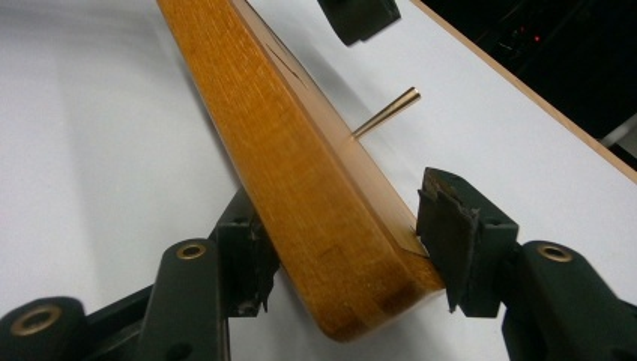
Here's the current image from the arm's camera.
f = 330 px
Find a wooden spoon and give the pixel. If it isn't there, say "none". none
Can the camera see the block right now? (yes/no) yes
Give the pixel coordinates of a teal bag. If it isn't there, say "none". none
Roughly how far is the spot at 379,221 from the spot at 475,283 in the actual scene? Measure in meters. The distance from the spot at 379,221 to the spot at 475,283 is 0.029 m.
